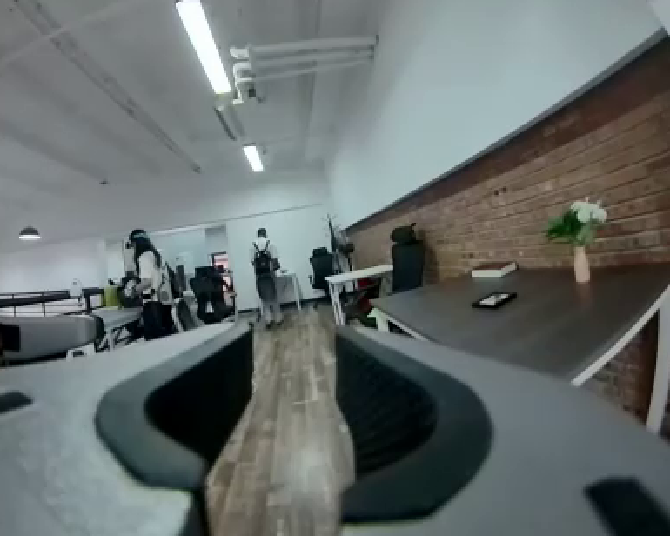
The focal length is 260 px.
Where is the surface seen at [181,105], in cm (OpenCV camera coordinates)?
(-212.0, -219.0, 277.6)

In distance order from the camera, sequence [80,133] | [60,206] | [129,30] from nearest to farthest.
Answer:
[129,30], [80,133], [60,206]

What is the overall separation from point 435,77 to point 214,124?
11.578 feet

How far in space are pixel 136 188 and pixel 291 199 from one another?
3305mm

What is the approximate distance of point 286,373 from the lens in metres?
2.568

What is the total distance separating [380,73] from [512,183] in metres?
1.600

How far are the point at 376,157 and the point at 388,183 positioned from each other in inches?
14.38

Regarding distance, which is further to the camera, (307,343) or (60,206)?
(60,206)

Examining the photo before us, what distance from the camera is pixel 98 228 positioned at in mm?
4040

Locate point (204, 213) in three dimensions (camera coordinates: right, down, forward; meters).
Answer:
(-2.580, -1.012, 4.709)

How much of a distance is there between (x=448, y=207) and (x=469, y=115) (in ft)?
2.698

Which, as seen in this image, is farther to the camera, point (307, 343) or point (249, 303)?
point (249, 303)

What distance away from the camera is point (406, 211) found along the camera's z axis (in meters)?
2.729

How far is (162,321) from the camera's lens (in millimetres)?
2426

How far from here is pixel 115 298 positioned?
290.7 cm

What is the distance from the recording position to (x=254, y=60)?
5.661 ft

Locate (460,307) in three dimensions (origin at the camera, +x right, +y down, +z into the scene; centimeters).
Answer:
(53.1, 18.0, 111.2)

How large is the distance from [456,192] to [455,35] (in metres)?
1.051

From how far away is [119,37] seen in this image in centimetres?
135.2

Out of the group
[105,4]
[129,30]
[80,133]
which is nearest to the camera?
[105,4]

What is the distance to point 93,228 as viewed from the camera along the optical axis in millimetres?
3998

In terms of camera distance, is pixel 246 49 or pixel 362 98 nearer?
pixel 246 49

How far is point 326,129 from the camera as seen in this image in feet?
13.795
